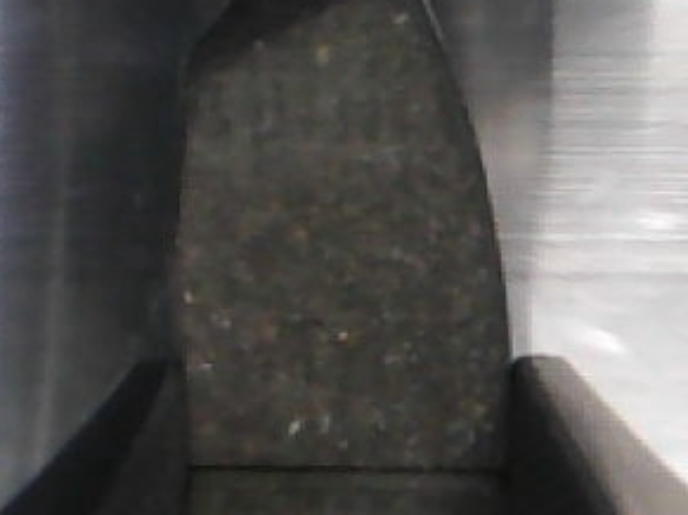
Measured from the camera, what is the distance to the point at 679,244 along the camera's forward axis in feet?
0.52

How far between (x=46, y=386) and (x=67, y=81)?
0.04m

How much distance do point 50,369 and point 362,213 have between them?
0.07m

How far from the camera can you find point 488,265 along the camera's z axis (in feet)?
0.39

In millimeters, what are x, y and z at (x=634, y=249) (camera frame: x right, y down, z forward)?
(40, -1, 159)

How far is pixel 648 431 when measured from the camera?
165mm

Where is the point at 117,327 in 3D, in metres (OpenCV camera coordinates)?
(-0.033, 0.010, 0.169)

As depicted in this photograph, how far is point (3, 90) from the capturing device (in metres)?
0.16

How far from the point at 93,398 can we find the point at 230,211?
6.6cm

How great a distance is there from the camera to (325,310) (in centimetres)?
11.8

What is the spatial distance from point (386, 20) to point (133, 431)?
1.84 inches

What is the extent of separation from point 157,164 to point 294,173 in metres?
0.05

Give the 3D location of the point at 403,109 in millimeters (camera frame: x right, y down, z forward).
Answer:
(6, -15, 116)

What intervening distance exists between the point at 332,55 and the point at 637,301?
2.64 inches

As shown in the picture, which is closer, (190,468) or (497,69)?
(190,468)

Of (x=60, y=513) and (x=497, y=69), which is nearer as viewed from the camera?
(x=60, y=513)

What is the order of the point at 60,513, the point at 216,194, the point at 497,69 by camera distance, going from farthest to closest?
the point at 497,69
the point at 216,194
the point at 60,513

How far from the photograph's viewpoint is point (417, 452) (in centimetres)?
11.6

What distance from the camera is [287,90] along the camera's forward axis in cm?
11.5

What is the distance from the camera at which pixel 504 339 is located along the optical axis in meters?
0.12

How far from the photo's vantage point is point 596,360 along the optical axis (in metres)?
0.16

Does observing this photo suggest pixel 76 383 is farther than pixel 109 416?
Yes

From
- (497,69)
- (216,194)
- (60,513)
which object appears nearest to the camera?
(60,513)
